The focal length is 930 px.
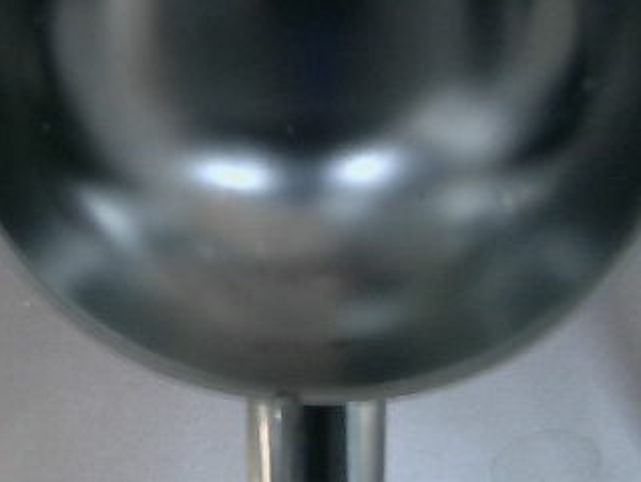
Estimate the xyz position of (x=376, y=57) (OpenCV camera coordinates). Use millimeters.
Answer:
(8, -27, 135)

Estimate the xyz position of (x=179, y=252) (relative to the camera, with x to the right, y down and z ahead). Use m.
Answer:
(-0.020, 0.002, 0.131)

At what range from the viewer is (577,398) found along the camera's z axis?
0.573 metres

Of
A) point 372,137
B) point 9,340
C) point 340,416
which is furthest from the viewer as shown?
point 9,340

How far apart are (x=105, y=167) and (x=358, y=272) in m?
0.039

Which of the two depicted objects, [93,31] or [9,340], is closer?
[93,31]

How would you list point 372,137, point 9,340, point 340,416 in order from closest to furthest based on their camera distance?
point 340,416, point 372,137, point 9,340

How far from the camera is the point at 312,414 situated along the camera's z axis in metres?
0.116

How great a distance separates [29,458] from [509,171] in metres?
0.490

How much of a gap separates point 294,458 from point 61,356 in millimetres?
425

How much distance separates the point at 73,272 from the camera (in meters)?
0.129

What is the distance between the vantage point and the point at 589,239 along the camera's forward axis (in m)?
0.139

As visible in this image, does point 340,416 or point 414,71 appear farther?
point 414,71

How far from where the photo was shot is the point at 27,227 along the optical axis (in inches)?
5.14

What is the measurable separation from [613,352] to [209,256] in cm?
46.4

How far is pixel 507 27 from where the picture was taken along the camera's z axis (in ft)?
0.452

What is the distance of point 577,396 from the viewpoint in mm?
572

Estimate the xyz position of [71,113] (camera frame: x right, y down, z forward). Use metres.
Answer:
(-0.036, -0.019, 0.133)

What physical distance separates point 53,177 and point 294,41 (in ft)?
0.132

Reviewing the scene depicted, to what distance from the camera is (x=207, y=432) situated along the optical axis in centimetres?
56.1

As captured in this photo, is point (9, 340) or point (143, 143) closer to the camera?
point (143, 143)

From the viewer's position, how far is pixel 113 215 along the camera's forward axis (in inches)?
5.20

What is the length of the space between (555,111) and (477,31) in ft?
0.055
